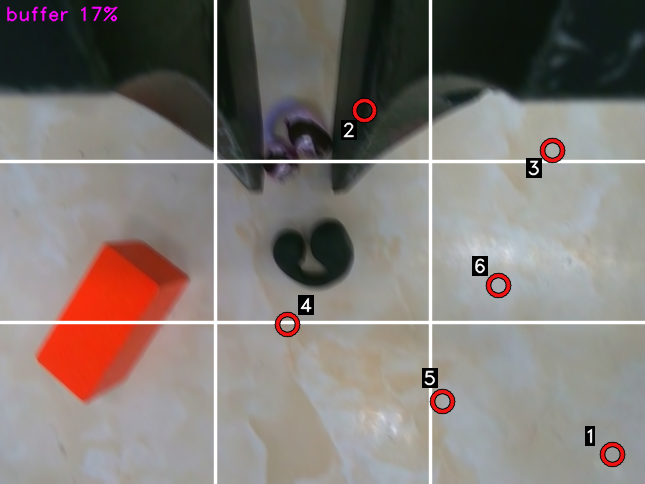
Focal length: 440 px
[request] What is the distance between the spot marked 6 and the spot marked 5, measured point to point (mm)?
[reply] 43 mm.
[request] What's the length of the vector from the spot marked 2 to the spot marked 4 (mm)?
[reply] 93 mm.
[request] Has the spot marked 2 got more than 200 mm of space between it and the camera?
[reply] No.
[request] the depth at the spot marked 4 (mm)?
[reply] 157 mm.
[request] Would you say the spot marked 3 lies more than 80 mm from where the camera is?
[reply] Yes.
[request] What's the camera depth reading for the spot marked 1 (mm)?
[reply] 145 mm.
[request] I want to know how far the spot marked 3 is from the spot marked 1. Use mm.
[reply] 98 mm.
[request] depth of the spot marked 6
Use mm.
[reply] 148 mm.
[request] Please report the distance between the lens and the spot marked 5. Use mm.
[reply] 151 mm.
